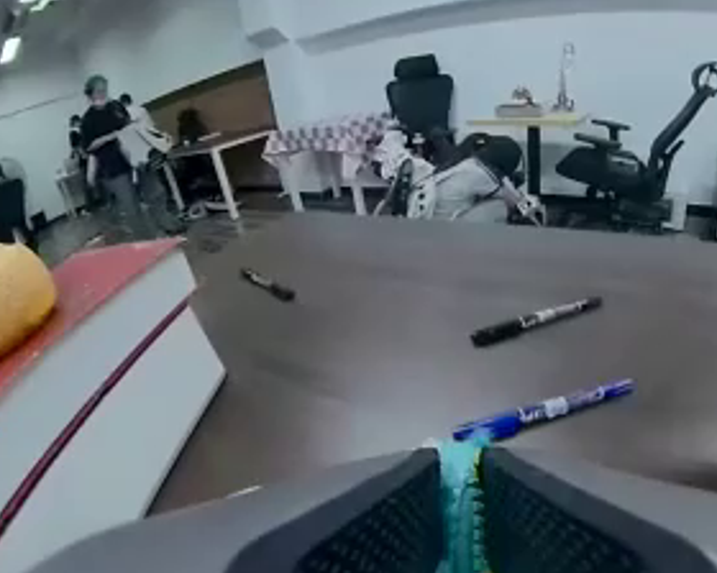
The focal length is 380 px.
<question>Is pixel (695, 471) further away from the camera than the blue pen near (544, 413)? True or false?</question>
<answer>False.</answer>
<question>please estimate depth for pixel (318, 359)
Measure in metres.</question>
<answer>0.38 m.</answer>
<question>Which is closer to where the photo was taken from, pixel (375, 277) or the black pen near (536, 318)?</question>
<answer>The black pen near (536, 318).</answer>
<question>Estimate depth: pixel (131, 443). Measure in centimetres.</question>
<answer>27 cm.</answer>
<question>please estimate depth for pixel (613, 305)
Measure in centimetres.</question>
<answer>33 cm.</answer>
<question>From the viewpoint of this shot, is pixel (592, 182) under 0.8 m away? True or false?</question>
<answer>False.</answer>
